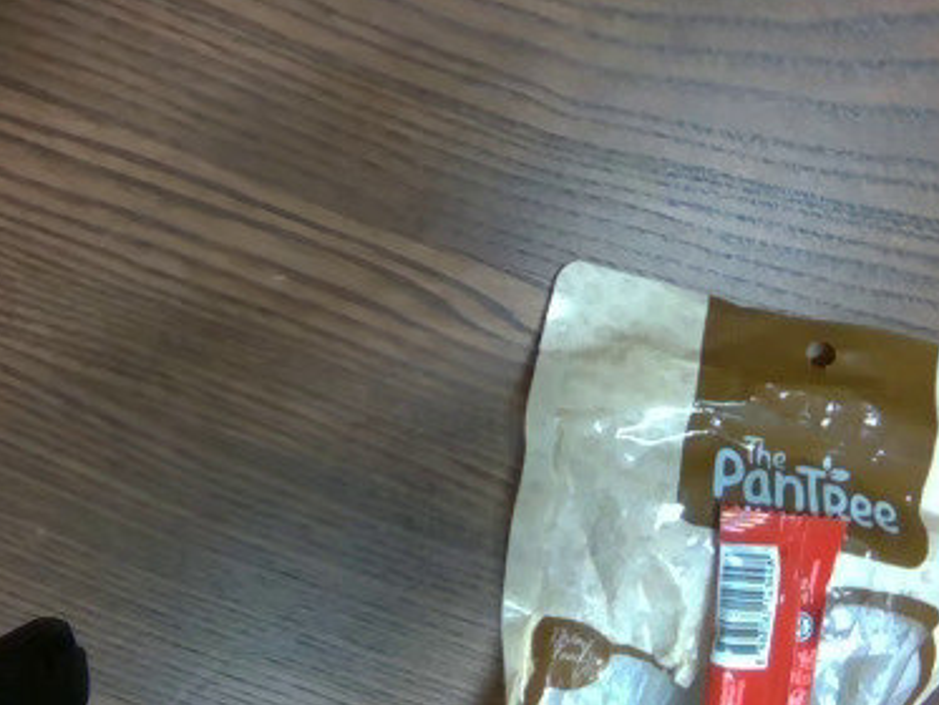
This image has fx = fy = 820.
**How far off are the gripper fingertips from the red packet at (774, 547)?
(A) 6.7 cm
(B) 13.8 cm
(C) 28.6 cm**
(B)

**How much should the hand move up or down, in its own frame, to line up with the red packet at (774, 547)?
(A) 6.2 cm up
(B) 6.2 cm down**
(B)

